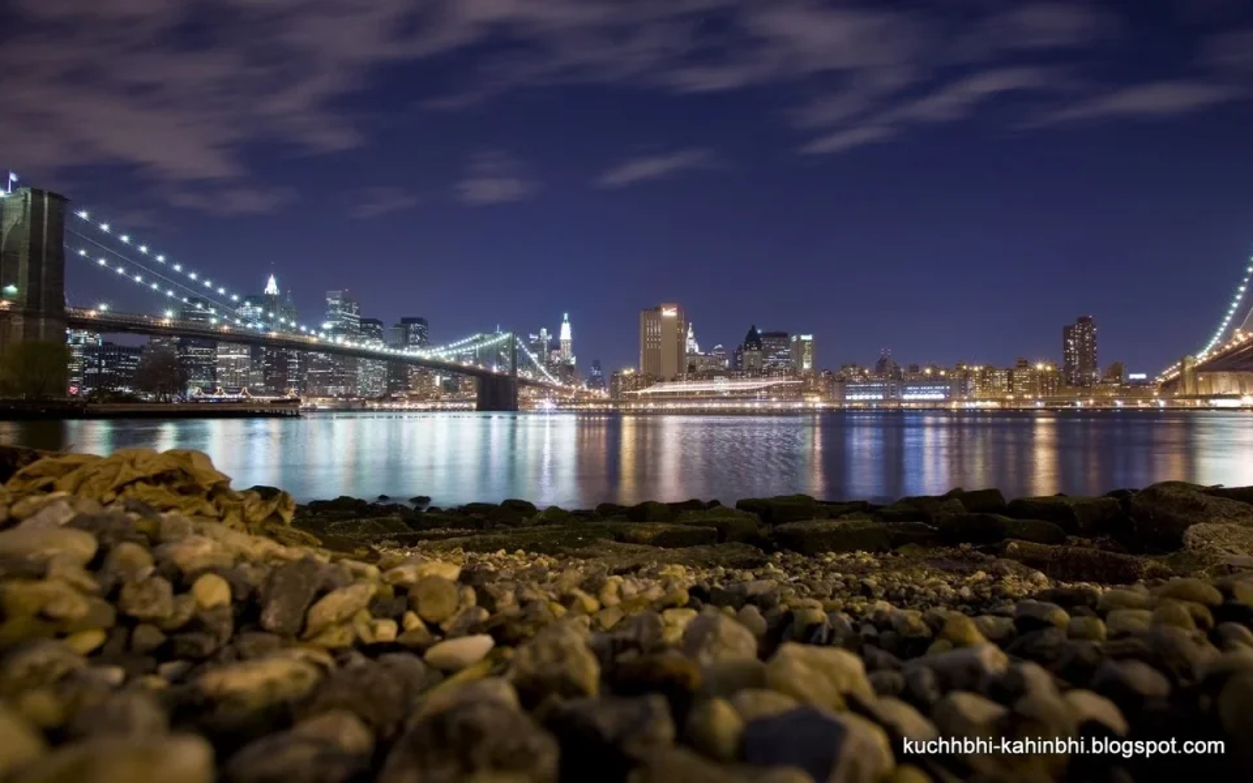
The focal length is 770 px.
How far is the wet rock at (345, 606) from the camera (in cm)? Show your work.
Edge pixels: (305, 624), (377, 588)
Real size ≈ 32.0 cm
Size in pixels = √((377 − 305)² + (624 − 588)²) = 80 px
Depth = focal length × real size / size in pixels = 770 × 32.0 / 80 = 308.0 cm
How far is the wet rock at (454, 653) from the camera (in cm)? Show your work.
Edge pixels: (424, 660), (494, 643)
Real size ≈ 26.9 cm
Size in pixels = √((494 − 424)² + (660 − 643)²) = 72 px
Depth = focal length × real size / size in pixels = 770 × 26.9 / 72 = 287.7 cm
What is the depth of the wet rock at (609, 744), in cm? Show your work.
Edge pixels: (545, 725), (675, 726)
Real size ≈ 31.8 cm
Size in pixels = √((675 − 545)² + (726 − 725)²) = 130 px
Depth = focal length × real size / size in pixels = 770 × 31.8 / 130 = 188.4 cm
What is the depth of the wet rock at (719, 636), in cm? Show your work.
Edge pixels: (681, 640), (757, 640)
Real size ≈ 26.5 cm
Size in pixels = 757 − 681 = 76 px
Depth = focal length × real size / size in pixels = 770 × 26.5 / 76 = 268.5 cm
